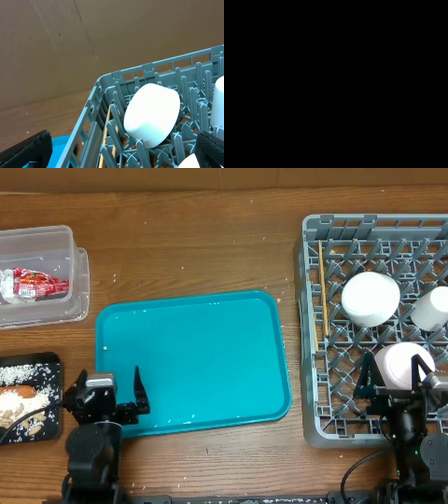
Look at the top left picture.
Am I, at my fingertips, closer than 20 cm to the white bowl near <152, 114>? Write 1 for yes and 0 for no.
1
